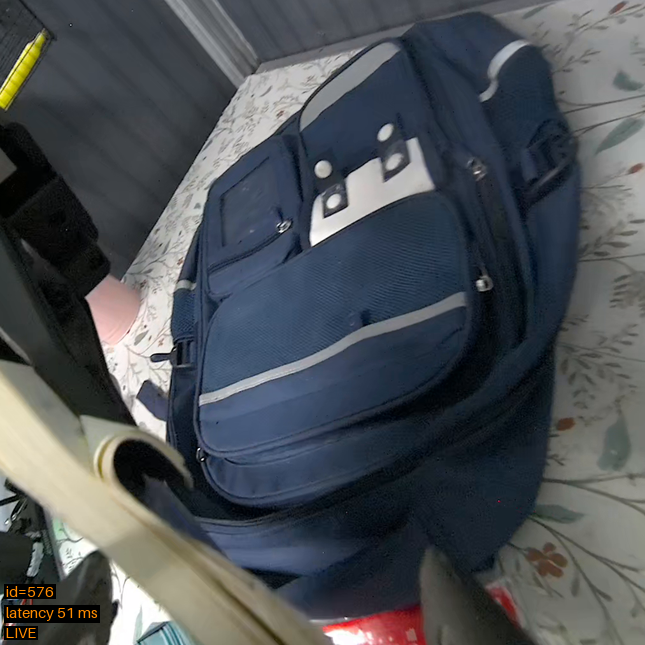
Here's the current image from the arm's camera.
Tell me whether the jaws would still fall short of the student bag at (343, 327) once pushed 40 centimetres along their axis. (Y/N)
N

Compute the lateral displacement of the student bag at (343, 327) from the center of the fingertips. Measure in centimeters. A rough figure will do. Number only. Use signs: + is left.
-5

